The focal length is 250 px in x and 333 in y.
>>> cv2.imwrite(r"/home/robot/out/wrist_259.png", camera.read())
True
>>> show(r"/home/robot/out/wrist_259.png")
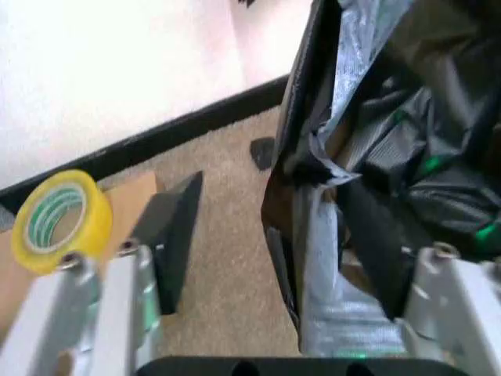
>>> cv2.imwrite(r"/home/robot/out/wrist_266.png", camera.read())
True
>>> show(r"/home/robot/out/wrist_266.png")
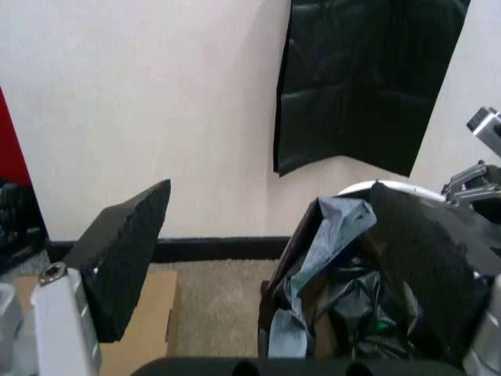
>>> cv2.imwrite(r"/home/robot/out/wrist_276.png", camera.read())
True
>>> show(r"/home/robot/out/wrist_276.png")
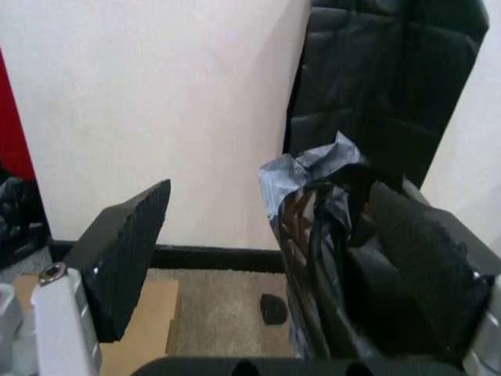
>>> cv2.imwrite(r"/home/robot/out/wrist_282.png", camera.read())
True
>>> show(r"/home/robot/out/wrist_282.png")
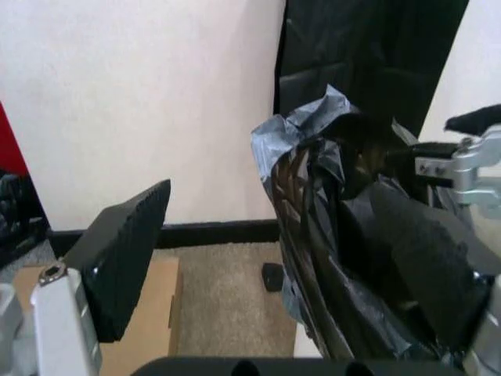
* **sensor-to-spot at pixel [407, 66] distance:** 438 millimetres
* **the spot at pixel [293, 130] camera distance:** 367 millimetres
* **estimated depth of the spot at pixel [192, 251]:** 604 millimetres
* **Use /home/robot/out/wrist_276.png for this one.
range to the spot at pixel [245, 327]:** 537 millimetres
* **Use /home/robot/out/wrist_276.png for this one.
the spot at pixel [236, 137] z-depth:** 493 millimetres
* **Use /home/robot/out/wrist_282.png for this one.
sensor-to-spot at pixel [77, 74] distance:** 421 millimetres
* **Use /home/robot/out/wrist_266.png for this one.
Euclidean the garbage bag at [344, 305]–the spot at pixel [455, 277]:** 146 millimetres
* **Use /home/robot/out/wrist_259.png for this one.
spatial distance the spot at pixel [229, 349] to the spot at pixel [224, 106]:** 338 millimetres
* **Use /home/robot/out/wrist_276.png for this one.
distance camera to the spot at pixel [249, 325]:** 542 millimetres
